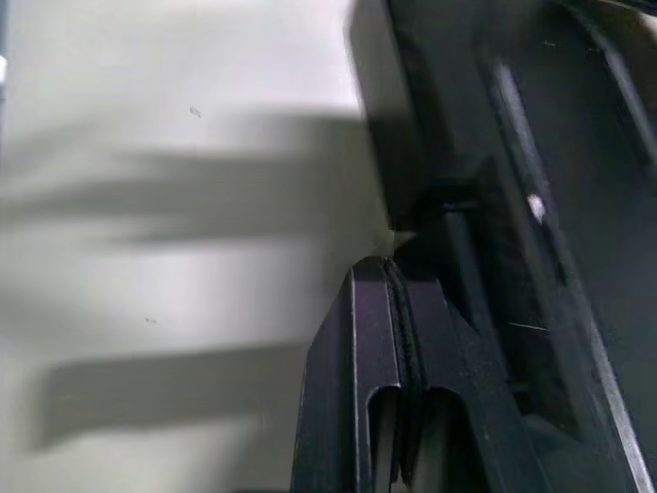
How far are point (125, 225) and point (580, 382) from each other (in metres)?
0.098

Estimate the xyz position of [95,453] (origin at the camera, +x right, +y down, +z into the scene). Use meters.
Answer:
(-0.046, 0.042, 0.081)

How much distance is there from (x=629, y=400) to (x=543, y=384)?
1.6 centimetres

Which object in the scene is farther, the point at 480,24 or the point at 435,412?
the point at 480,24

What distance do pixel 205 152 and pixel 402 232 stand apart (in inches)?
2.16

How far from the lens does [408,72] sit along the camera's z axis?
83 millimetres

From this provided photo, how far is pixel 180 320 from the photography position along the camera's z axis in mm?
91

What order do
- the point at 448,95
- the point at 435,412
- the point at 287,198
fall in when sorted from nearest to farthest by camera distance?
the point at 435,412 < the point at 448,95 < the point at 287,198

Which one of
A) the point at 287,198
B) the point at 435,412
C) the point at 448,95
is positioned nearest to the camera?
the point at 435,412

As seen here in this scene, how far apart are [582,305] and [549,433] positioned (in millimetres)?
23

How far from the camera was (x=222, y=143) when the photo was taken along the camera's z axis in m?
0.107

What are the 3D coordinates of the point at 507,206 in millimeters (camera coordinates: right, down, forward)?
(35, -8, 77)

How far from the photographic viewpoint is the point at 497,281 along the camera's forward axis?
0.076m

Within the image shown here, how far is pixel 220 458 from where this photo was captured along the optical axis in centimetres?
8.5

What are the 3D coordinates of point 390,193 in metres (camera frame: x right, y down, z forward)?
(0.015, -0.012, 0.090)

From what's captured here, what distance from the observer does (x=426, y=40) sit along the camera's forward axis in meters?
0.084

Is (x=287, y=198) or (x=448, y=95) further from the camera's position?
(x=287, y=198)

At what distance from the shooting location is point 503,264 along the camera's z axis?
0.075 meters

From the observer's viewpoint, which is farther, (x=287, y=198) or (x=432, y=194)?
(x=287, y=198)

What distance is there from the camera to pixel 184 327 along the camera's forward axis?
9.1cm

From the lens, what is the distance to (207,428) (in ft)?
0.282

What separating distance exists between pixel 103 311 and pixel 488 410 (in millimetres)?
79
